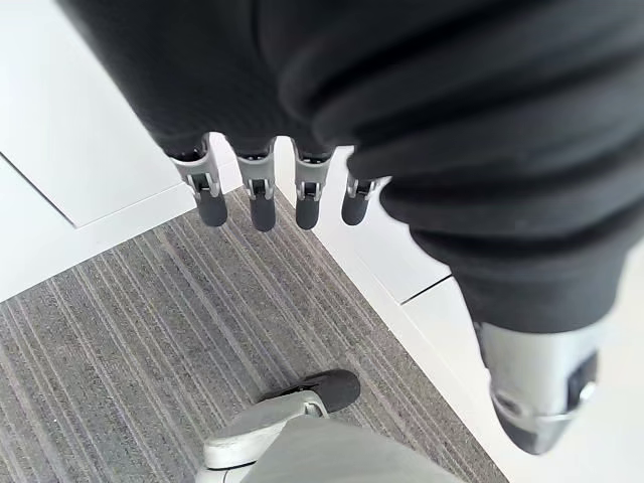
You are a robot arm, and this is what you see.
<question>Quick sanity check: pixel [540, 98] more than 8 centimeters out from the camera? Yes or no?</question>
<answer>No.</answer>
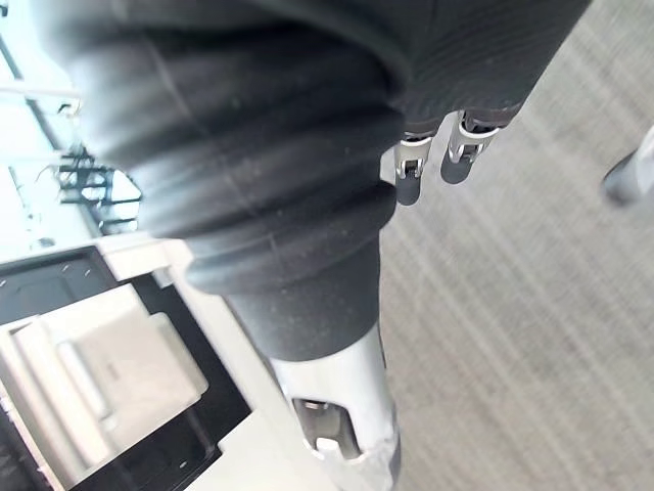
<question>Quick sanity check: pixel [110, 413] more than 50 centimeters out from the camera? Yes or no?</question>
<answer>Yes.</answer>
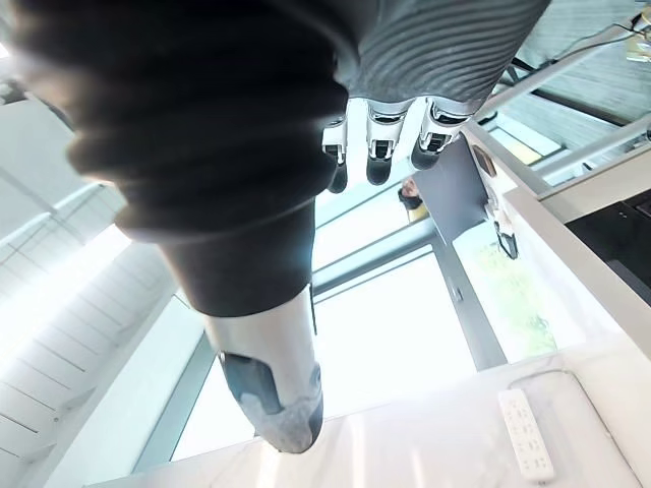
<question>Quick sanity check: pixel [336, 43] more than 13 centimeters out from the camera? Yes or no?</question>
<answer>No.</answer>
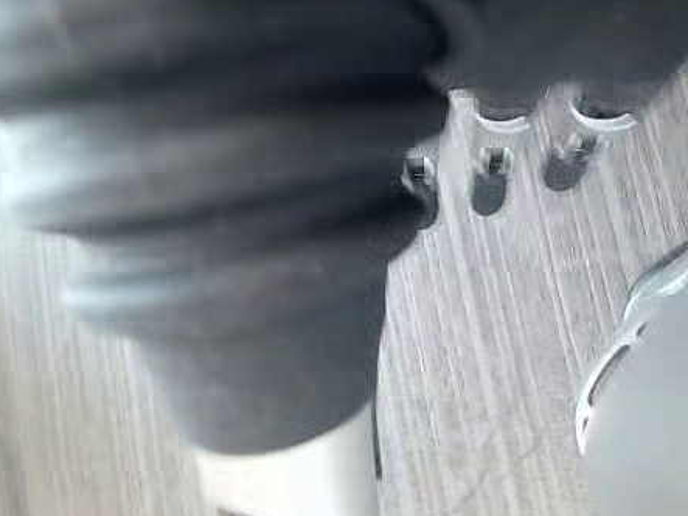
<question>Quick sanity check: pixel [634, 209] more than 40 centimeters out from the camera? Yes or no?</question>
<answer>Yes.</answer>
